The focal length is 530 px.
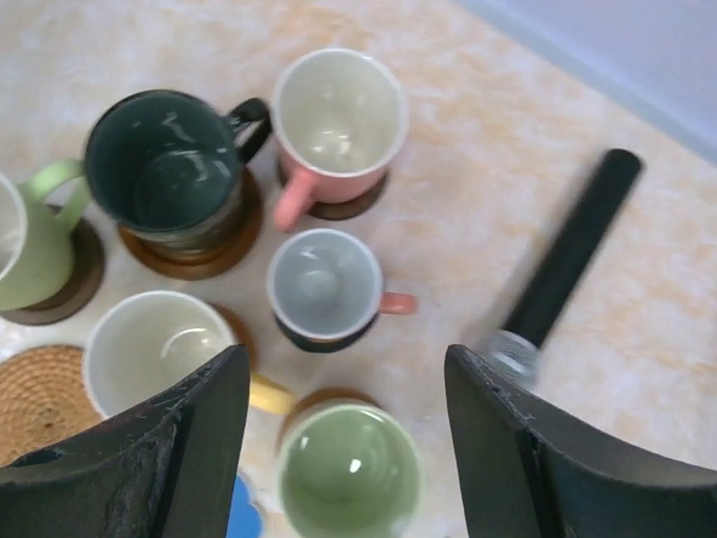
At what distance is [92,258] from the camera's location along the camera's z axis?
38.6 centimetres

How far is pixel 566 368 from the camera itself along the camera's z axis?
0.428m

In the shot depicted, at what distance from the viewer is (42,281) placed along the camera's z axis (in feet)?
1.091

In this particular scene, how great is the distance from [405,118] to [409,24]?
179 millimetres

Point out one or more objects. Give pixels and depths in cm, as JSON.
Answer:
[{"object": "pale green cup", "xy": [350, 478], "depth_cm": 35.1}, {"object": "black cylinder", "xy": [562, 259], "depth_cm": 40.8}, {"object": "small orange-handled cup", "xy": [325, 284], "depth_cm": 34.3}]

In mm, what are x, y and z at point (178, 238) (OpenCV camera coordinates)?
(-110, -19, 323)

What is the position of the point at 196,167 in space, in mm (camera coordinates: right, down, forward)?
(-111, -69, 360)

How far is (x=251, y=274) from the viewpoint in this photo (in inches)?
15.96

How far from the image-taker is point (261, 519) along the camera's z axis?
379mm

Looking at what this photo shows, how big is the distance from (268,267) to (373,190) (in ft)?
0.341

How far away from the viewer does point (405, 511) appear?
12.16 inches

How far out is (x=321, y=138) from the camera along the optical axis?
0.376 metres

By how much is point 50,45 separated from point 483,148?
358 millimetres

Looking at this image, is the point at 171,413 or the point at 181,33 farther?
the point at 181,33

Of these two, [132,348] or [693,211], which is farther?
[693,211]

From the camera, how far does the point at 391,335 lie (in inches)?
16.27

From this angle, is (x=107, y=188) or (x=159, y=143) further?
(x=159, y=143)

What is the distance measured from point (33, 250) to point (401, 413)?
273 mm
